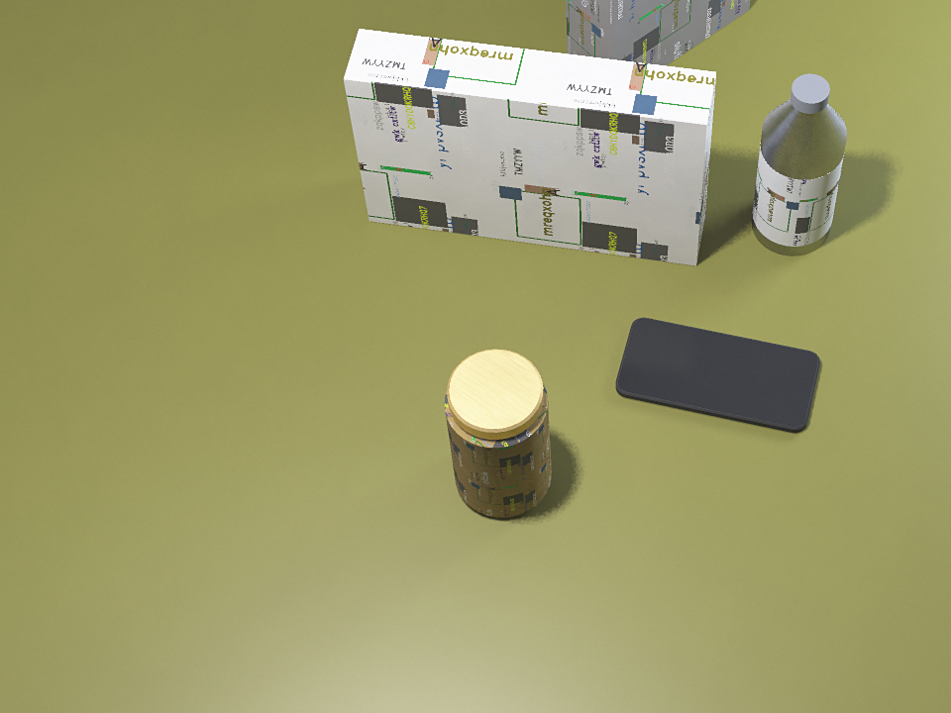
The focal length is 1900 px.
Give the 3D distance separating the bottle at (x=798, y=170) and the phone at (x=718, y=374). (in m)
Around 0.18 m
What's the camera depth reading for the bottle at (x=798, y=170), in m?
Around 1.54 m
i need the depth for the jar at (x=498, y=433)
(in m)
Around 1.41 m
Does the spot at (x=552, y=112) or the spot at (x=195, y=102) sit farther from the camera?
The spot at (x=195, y=102)
